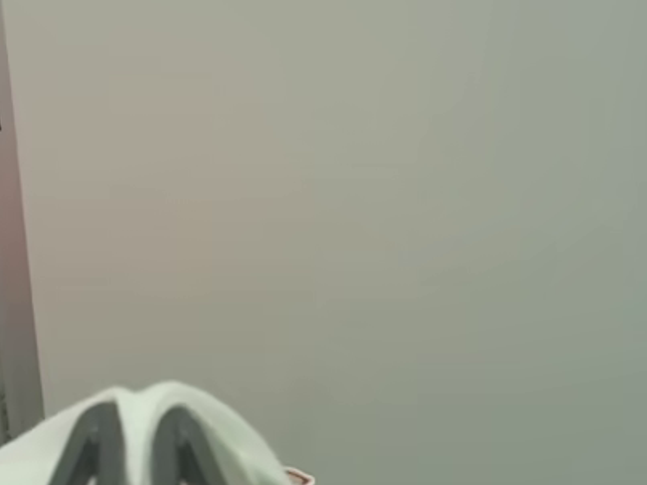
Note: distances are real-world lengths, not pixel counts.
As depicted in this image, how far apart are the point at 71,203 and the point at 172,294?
0.309 feet

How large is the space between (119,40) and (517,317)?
0.314m

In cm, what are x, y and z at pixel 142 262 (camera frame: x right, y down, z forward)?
(-12.2, 1.2, 53.9)

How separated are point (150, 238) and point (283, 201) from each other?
91mm

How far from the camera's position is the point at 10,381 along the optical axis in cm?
56.1

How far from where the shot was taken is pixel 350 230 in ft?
1.786

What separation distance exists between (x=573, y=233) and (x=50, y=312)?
34.7 cm

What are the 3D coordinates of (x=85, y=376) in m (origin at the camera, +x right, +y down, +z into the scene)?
(-0.171, 0.097, 0.560)

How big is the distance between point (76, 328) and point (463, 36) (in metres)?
0.308

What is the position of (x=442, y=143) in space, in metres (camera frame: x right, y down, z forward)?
(0.069, -0.058, 0.534)

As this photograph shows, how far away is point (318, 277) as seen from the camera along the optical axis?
551 mm

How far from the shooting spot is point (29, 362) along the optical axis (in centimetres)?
55.7

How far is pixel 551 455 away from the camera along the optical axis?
1.968ft

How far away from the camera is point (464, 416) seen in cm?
58.7

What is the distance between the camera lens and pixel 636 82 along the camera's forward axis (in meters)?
0.534

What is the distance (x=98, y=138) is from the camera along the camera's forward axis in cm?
51.4

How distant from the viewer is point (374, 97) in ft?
1.716

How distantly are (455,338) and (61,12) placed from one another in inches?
13.11
